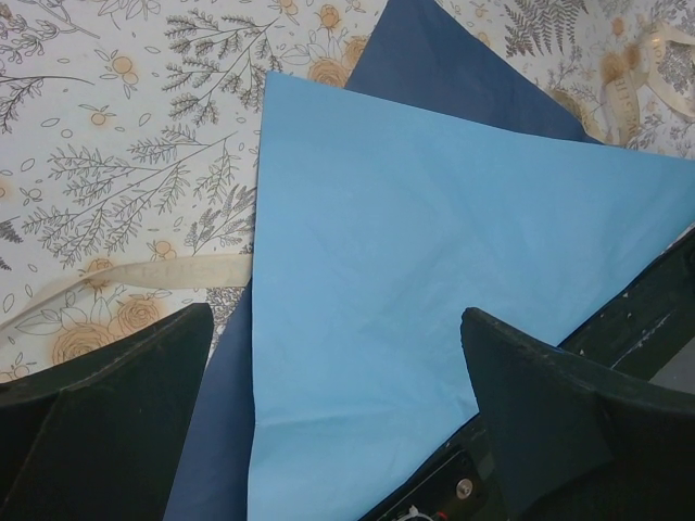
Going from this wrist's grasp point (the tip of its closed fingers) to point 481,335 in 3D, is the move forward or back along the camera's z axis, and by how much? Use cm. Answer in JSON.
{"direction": "back", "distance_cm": 2.1}

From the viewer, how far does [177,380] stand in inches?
4.67

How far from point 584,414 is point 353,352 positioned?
0.283 metres

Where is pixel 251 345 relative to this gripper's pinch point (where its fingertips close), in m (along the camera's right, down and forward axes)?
(-0.067, 0.045, 0.182)

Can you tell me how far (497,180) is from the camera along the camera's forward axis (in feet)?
1.358

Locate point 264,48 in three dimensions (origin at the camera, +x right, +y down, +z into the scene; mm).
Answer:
(-59, -171, 335)

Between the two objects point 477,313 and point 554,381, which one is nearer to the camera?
point 554,381

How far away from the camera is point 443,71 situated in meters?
0.400

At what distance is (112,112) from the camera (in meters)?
0.294

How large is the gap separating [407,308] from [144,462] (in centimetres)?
29.7

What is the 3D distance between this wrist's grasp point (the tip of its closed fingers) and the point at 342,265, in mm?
206

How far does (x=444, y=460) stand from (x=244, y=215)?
29.7cm

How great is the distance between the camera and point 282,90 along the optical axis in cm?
34.1

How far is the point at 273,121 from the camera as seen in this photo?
0.338 m

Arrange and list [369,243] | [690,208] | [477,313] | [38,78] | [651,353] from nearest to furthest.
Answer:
[477,313], [38,78], [369,243], [690,208], [651,353]

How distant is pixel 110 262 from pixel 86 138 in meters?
0.086

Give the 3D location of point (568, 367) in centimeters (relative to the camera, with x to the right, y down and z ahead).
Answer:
(4.9, 2.2, 9.0)

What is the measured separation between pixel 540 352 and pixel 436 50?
37.4 centimetres

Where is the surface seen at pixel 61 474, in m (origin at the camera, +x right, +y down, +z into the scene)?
(-0.046, 0.035, 0.070)

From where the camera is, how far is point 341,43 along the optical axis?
36.1cm

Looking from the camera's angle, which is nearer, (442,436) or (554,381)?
(554,381)

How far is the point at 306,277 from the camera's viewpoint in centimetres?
34.3

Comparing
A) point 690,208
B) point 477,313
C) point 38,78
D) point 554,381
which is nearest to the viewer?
point 554,381

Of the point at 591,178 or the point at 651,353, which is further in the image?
the point at 651,353

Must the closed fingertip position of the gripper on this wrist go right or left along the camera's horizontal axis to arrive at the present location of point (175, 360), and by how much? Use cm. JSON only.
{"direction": "left", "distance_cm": 4.4}

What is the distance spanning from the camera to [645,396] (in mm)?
70

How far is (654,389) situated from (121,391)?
104 mm
